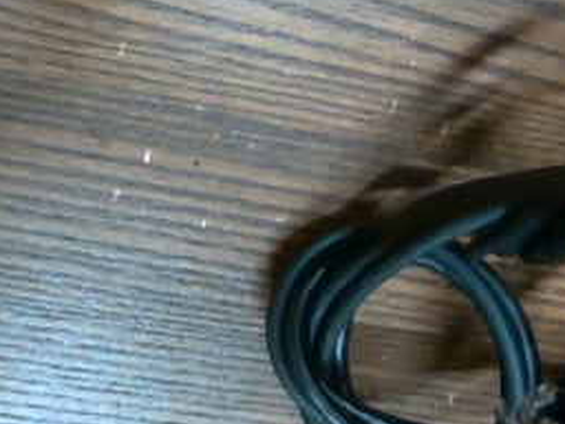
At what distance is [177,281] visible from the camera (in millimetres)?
161

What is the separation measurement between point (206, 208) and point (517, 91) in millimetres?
72

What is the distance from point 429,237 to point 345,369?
37 mm

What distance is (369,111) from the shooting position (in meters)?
0.158

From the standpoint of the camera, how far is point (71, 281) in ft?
0.509

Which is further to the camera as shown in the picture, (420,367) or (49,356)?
(420,367)

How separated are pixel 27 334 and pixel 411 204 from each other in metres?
0.090

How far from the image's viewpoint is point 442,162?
0.543ft

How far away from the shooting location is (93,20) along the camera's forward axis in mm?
138

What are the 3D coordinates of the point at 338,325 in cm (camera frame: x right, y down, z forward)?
(1.1, 2.4, 16.0)

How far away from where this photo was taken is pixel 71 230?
0.496 feet

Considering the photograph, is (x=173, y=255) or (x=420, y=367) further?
(x=420, y=367)

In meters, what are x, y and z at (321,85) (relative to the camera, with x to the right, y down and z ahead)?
(0.008, -0.027, 0.153)

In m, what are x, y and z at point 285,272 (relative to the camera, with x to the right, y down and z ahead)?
(0.000, 0.013, 0.162)

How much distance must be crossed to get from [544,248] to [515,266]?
24 millimetres

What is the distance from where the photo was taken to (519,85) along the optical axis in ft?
0.535

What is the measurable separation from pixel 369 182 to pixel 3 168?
79 mm

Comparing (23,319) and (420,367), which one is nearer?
(23,319)

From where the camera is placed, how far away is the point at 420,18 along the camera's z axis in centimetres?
15.3

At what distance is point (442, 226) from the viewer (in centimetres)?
15.3

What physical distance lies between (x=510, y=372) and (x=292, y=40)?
87 millimetres
